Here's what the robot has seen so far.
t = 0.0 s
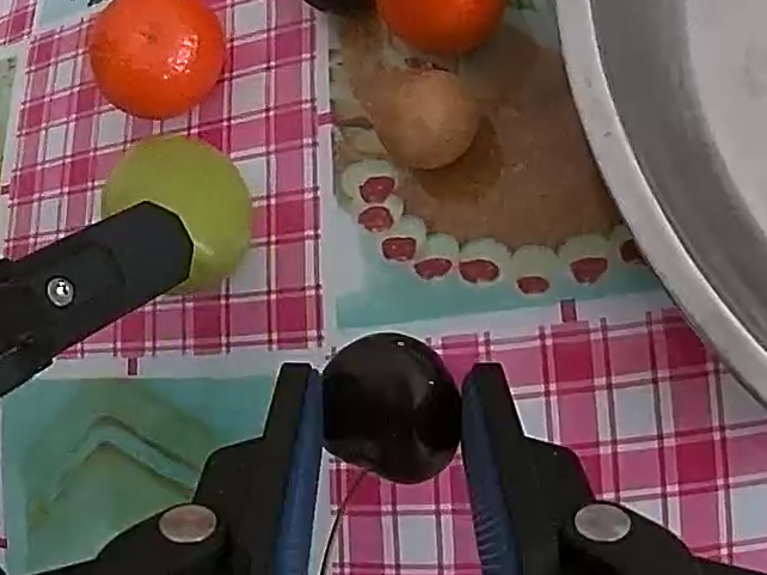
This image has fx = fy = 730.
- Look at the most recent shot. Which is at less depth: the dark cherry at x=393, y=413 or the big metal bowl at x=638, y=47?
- The dark cherry.
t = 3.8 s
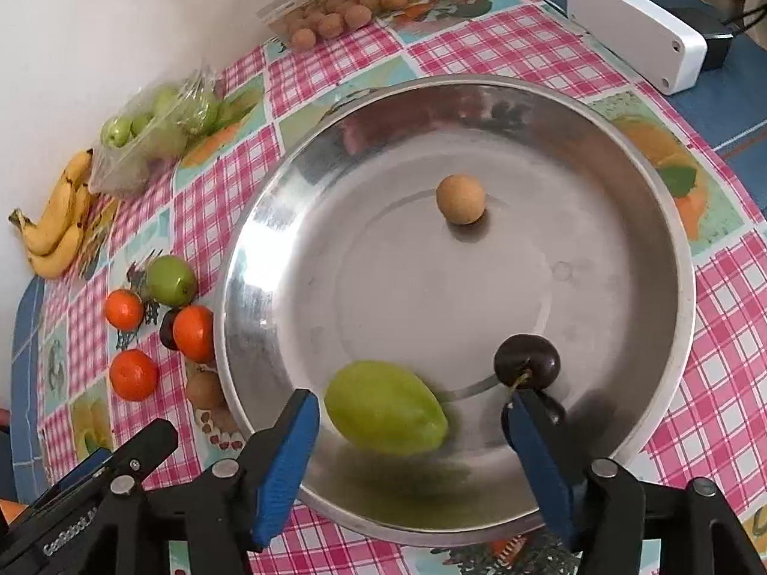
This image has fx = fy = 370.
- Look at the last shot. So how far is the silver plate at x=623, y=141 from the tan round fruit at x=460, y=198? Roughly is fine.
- 3 inches.
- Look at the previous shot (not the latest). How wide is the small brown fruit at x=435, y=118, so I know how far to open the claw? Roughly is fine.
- 1 inch.
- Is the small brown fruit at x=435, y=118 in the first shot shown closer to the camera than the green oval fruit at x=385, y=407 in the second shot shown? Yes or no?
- No.
